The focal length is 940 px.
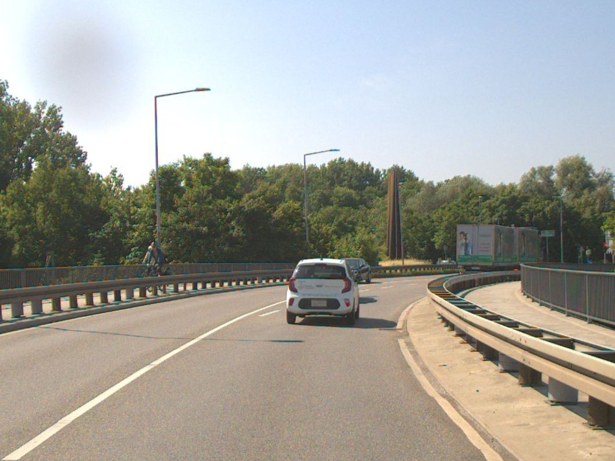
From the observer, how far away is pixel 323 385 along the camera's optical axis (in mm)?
11333

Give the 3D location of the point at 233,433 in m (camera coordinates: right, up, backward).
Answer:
(-0.64, -1.65, -7.96)

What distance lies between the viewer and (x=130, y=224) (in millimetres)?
71239

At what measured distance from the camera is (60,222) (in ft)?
246

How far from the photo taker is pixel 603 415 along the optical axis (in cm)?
792

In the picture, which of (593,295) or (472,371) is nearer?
(472,371)

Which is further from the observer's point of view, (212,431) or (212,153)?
(212,153)

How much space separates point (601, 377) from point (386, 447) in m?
1.75

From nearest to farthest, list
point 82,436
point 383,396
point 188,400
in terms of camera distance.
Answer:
1. point 82,436
2. point 188,400
3. point 383,396

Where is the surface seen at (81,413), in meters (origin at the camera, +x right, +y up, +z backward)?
(-2.16, -1.67, -8.85)

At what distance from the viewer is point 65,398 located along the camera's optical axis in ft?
31.9

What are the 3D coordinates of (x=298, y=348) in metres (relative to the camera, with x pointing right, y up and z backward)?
(-0.15, -1.87, -15.58)

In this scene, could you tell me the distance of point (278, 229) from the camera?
66.7 m

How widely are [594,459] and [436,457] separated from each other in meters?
1.16

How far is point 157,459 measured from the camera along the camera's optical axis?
22.8 feet

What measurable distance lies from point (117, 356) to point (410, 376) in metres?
4.54

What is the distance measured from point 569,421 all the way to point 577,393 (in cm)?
104

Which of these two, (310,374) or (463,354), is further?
(463,354)

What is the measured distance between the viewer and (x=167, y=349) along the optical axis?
1506 cm

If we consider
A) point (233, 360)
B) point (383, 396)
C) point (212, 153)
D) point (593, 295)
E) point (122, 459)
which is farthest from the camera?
point (212, 153)

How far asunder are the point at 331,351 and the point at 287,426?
6.49 m

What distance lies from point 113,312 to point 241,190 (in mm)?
46775

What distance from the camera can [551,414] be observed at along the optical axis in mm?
8566
